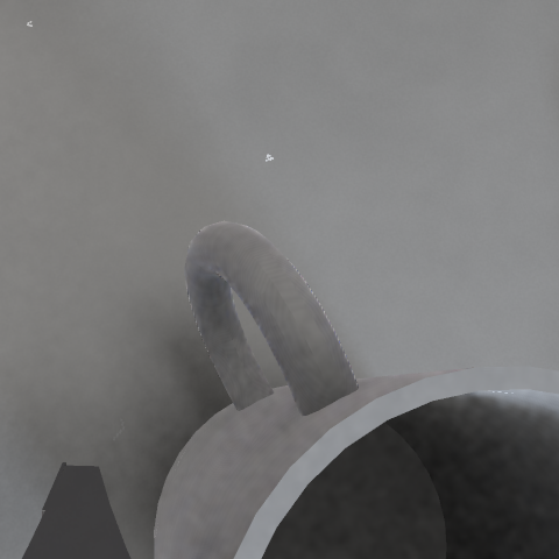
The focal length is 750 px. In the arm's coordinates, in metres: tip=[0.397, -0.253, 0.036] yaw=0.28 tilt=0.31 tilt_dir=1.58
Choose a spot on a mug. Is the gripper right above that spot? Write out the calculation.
Mug: pixel (416, 467)
Going straight down, the gripper lands at: (57, 445)
Gap right in the image ≈ 0.096 m
Gap up in the image ≈ -0.004 m
Image right, in the arm's axes = (cos(yaw), sin(yaw)) = (cos(0.28), sin(0.28)) = (0.961, 0.276)
Image up, in the arm's axes = (-sin(yaw), cos(yaw)) = (-0.276, 0.961)
Move = gap right * image right + gap up * image up = 0.096 * (0.961, 0.276) + (-0.004) * (-0.276, 0.961) = (0.093, 0.023) m
New position = tip + move = (0.397, -0.253) + (0.093, 0.023) = (0.490, -0.230) m
Length of the move = sqrt(0.093^2 + 0.023^2) = 0.096 m
Lined up (within 0.02 m)? 0.096 >= 0.02, so no
